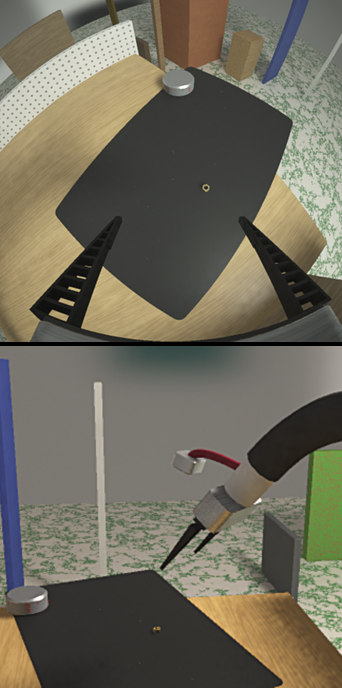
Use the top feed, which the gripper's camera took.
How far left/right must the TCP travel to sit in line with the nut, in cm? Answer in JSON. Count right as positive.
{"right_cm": 6.3}

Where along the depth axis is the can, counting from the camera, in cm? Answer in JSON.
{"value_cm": 40.4}

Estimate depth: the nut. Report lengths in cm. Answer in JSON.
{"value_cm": 33.6}

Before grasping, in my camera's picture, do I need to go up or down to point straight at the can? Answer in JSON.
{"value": "up"}

